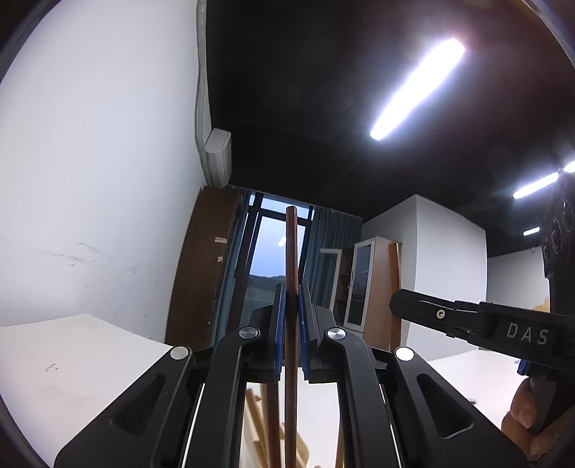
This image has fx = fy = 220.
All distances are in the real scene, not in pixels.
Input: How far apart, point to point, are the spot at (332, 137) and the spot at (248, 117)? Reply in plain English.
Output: It's about 87cm.
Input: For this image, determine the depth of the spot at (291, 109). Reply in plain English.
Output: I'd estimate 178cm.
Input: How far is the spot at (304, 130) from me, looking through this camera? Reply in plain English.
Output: I'd say 202cm.
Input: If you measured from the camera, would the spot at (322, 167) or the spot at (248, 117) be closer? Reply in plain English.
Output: It looks like the spot at (248, 117) is nearer.
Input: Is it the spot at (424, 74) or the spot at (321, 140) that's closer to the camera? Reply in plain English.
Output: Going with the spot at (424, 74).
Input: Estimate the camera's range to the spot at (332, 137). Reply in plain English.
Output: Depth: 205cm.
